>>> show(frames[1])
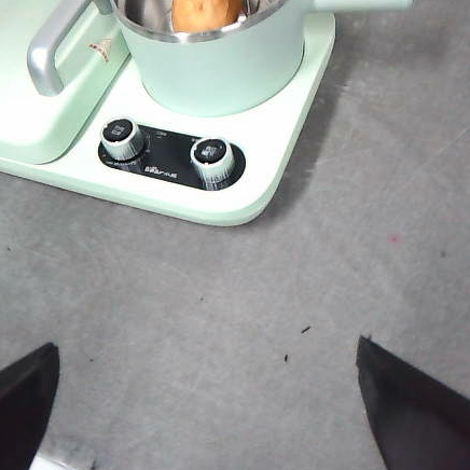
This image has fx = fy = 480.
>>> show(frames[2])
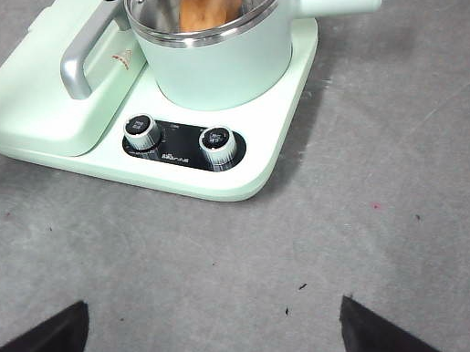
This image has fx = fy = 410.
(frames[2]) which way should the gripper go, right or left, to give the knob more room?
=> right
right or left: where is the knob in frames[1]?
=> left
